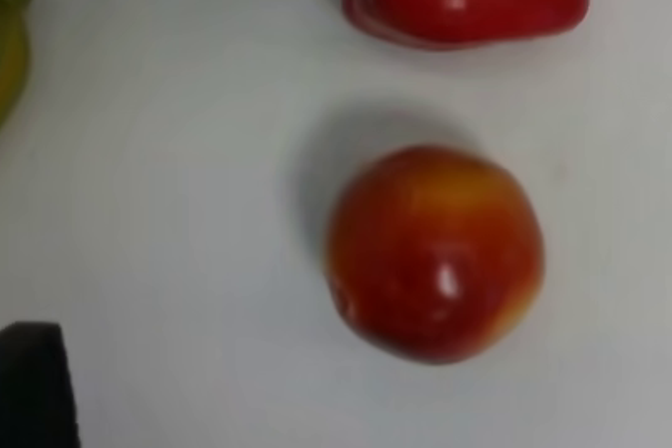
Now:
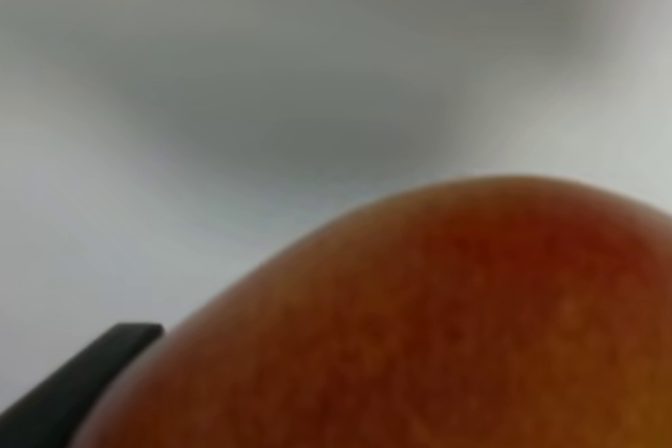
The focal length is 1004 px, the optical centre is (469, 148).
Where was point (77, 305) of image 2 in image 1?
[278, 270]
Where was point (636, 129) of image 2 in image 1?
[524, 165]
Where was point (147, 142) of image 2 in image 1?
[311, 189]
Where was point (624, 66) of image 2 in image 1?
[515, 138]
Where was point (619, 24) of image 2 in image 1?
[511, 120]
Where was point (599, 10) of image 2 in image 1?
[501, 115]
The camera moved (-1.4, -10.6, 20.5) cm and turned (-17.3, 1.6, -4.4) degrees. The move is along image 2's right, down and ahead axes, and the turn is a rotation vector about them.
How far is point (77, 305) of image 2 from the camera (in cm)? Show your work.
In image 1: (278, 270)
Lens distortion: small
With the camera's turn undone = (278, 270) rotated by (17.3, -1.6, 4.4) degrees = (249, -52)
Disparity in y = -52 - 305 = -357 px
Pixels from centre = -52 - 148 = -200 px
Depth = (focal length * move down - pixels from centre * move ahead) / disparity = (1004 * (-10.6) - (-200) * 20.5) / (-357) = (-10642.4 - (-4100)) / (-357) = -6542.4 / (-357) = 18.3 cm
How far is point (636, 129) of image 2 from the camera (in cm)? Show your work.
In image 1: (524, 165)
Lens distortion: small
With the camera's turn undone = (524, 165) rotated by (17.3, -1.6, 4.4) degrees = (508, -142)
Disparity in y = -142 - 129 = -271 px
Pixels from centre = -142 - 148 = -290 px
Depth = (focal length * move down - pixels from centre * move ahead) / disparity = (1004 * (-10.6) - (-290) * 20.5) / (-271) = (-10642.4 - (-5945)) / (-271) = -4697.4 / (-271) = 17.3 cm
